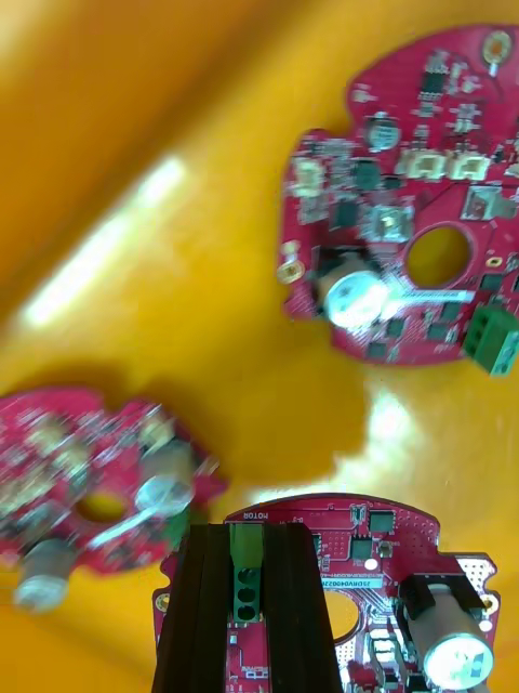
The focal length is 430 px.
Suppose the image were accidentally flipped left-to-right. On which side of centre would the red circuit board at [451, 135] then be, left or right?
left
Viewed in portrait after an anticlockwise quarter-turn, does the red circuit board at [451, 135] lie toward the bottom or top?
top
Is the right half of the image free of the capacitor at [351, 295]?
no
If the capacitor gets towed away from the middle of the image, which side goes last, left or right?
left
